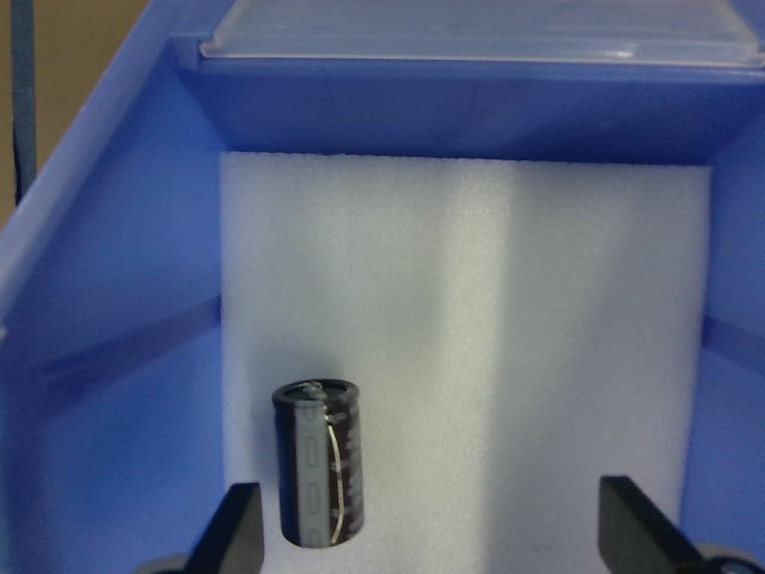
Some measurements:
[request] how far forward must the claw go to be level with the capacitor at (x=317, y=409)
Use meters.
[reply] Around 0.040 meters to go.
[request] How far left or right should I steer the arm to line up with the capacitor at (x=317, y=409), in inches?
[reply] Close to 1.4 inches to the left.
